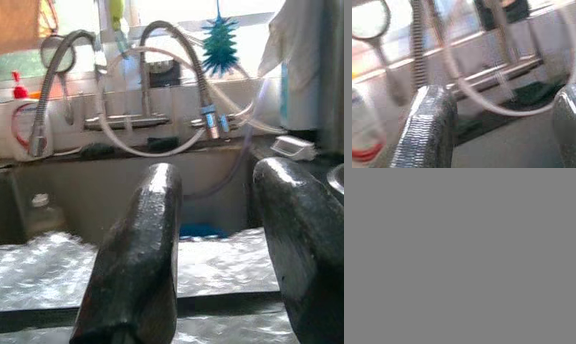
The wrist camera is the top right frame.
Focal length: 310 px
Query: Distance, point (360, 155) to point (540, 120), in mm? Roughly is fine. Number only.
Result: 276
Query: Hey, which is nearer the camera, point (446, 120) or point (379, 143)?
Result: point (446, 120)
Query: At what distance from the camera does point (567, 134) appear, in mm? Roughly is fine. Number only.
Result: 85
